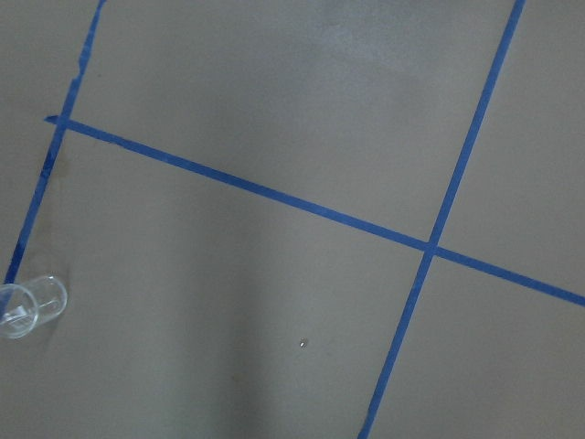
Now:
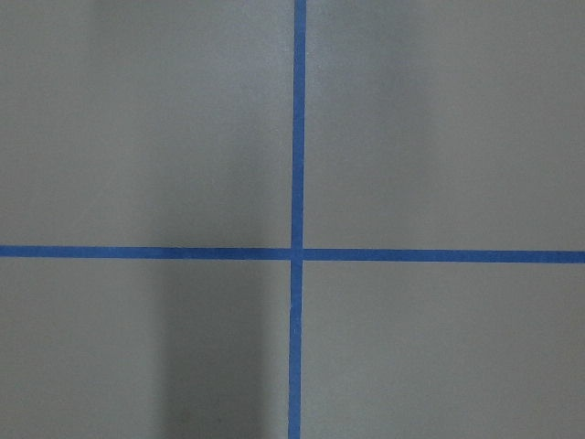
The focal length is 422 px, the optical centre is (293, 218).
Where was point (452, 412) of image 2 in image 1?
[502, 401]
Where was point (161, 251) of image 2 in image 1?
[324, 210]
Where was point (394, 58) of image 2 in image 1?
[559, 121]
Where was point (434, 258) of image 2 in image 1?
[532, 286]
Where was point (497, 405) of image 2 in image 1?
[536, 406]
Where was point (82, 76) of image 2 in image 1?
[304, 43]
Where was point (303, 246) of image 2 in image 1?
[437, 244]
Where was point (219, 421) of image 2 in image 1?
[328, 354]
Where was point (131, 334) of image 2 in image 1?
[280, 267]
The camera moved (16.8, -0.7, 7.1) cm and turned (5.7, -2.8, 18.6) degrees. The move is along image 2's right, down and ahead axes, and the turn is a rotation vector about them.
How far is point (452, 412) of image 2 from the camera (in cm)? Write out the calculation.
Same point in image 1: (502, 401)
Lens distortion: small
With the camera's turn undone = (502, 401) rotated by (-5.7, 2.8, -18.6) degrees = (596, 372)
Shift in x = 596 − 452 = 144 px
Pixels from centre = 596 − 293 = 303 px
Depth = (focal length × move right − pixels from centre × move ahead) / shift = (422 × 16.8 − 303 × 7.1) / 144 = (7089.6 − 2151.3) / 144 = 4938.3 / 144 = 34.3 cm
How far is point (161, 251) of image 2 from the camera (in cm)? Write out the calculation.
Same point in image 1: (324, 210)
Lens distortion: small
With the camera's turn undone = (324, 210) rotated by (-5.7, 2.8, -18.6) degrees = (347, 238)
Shift in x = 347 − 161 = 186 px
Pixels from centre = 347 − 293 = 54 px
Depth = (focal length × move right − pixels from centre × move ahead) / shift = (422 × 16.8 − 54 × 7.1) / 186 = (7089.6 − 383.4) / 186 = 6706.2 / 186 = 36.1 cm
